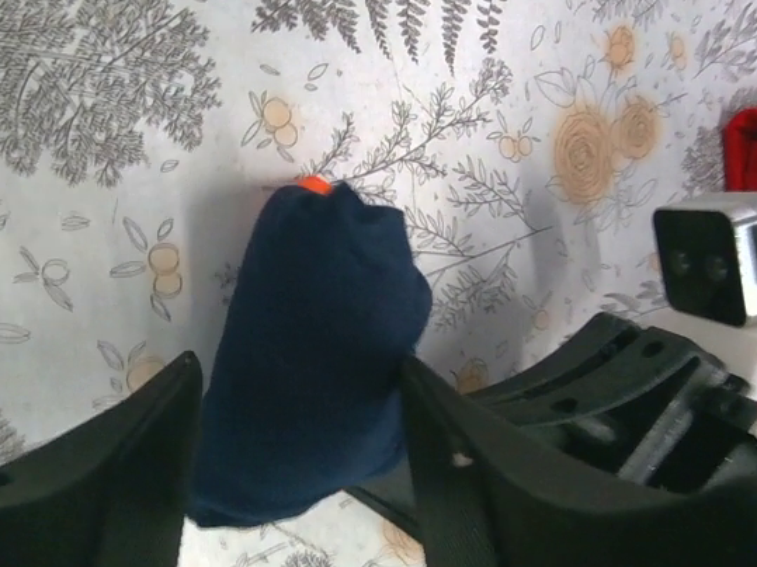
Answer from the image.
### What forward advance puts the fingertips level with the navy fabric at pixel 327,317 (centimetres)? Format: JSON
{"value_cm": 0.7}

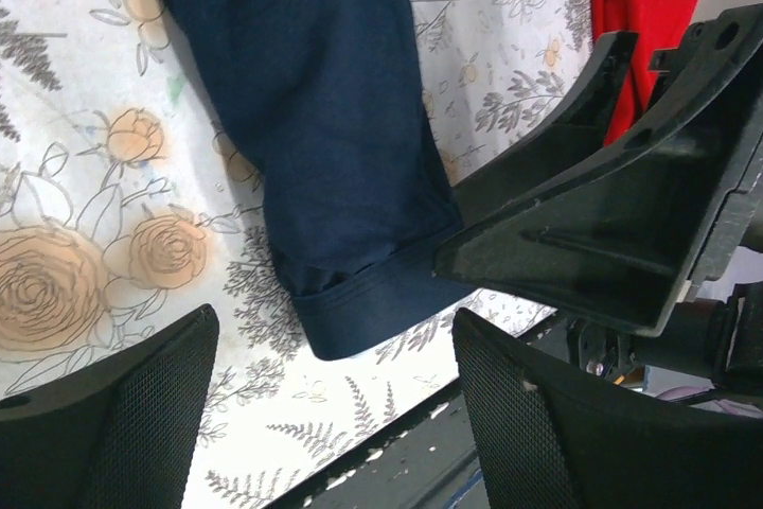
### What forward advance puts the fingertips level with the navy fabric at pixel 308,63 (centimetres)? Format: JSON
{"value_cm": 6.9}

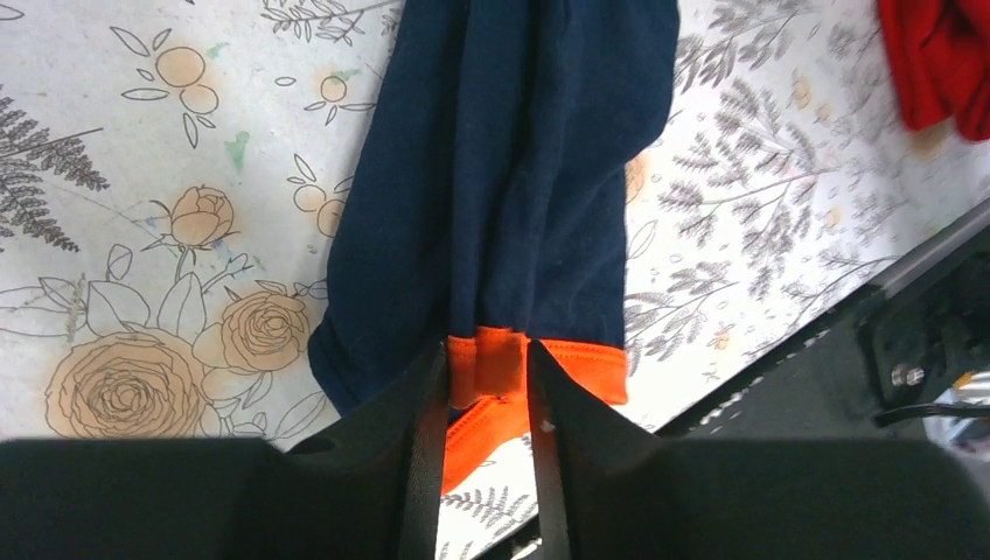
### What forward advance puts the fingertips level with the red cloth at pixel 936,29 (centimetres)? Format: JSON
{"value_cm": 18.4}

